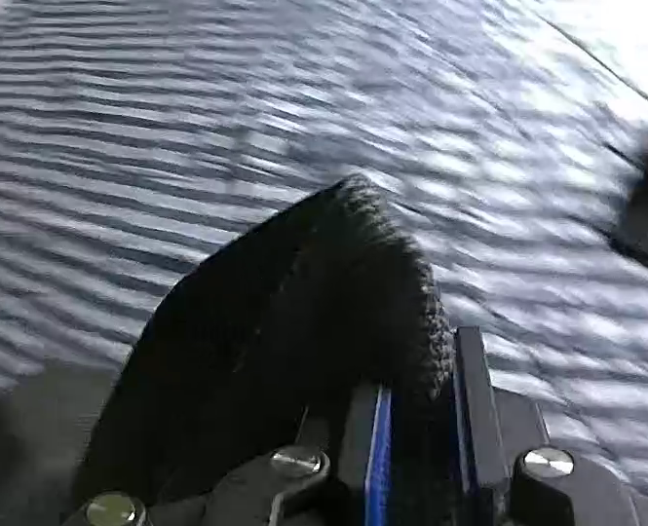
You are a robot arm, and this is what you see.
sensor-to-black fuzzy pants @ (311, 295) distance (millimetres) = 115
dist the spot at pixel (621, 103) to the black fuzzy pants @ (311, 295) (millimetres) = 367
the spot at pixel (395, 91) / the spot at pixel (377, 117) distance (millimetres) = 31
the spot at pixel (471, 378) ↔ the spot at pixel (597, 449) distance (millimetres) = 229
